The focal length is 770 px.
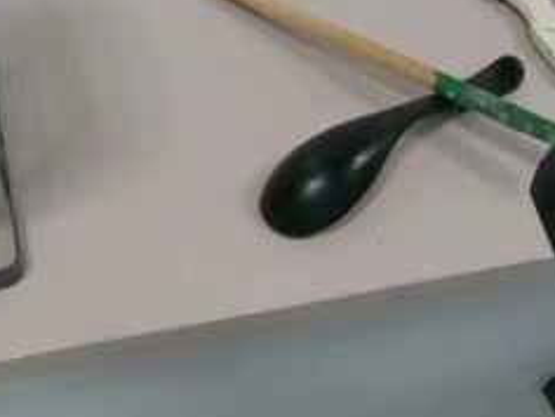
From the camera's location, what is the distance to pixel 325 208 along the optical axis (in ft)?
1.065

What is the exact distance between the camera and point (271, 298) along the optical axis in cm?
30.6

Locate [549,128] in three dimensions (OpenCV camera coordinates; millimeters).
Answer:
(115, -34, 347)

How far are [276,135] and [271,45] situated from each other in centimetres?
7.0

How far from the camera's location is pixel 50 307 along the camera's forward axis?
0.295m

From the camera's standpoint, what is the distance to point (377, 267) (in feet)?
1.052

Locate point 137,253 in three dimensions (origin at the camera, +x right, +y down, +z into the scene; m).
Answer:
(-0.059, 0.019, 0.316)

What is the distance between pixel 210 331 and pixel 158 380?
0.059 meters

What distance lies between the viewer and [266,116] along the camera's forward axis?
0.379m

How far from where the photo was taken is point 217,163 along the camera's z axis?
1.161ft

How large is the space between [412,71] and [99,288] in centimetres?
18.3

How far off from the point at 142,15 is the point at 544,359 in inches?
11.85

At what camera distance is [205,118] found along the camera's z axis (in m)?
0.375

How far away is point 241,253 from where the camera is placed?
12.62 inches

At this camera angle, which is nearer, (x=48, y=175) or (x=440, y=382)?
(x=48, y=175)

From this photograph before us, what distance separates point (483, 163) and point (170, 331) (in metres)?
0.168

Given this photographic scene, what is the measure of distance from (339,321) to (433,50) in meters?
0.177

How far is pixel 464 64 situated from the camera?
417 millimetres

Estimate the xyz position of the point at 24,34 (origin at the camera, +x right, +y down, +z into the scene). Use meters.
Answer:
(-0.139, -0.095, 0.411)
